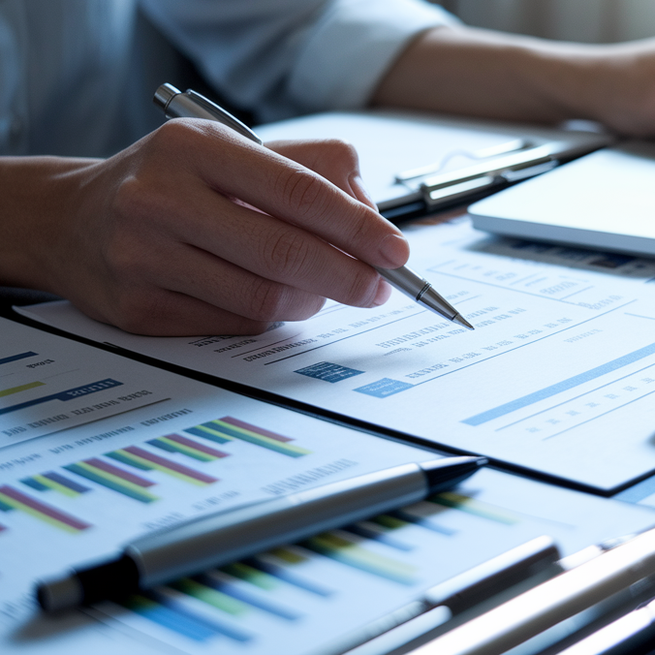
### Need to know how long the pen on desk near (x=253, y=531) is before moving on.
Probably 13.9 cm.

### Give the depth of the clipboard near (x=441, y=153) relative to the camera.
Its depth is about 82.4 cm.

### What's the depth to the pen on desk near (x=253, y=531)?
The camera is 48.7 cm from the pen on desk near (x=253, y=531).

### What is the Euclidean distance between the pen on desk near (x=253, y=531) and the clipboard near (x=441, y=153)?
They're about 36.6 cm apart.

